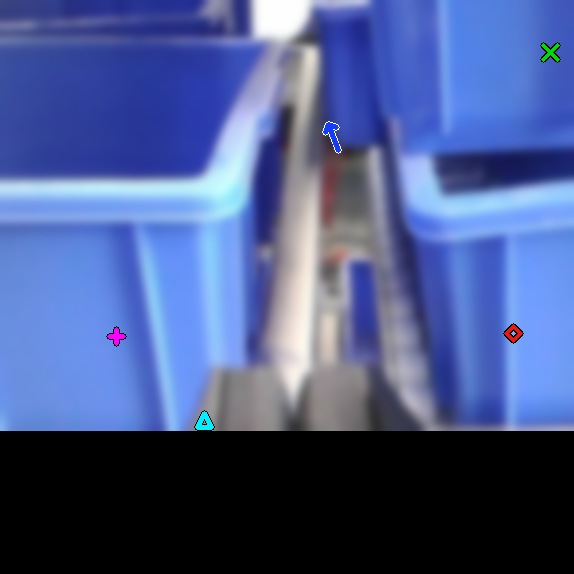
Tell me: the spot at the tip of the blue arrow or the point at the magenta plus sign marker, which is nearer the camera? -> the point at the magenta plus sign marker
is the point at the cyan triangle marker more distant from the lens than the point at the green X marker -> no
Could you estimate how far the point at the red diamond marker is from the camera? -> 34.3 cm
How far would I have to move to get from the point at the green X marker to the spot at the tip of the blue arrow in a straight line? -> 49.6 cm
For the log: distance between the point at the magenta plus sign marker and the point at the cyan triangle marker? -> 25.8 cm
